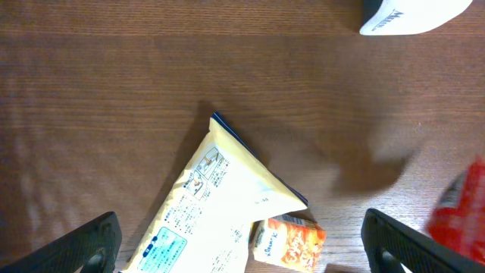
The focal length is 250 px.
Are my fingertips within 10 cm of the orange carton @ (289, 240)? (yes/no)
no
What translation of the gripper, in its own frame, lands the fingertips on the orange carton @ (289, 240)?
5.3 cm right; 15.5 cm down; 12.8 cm forward
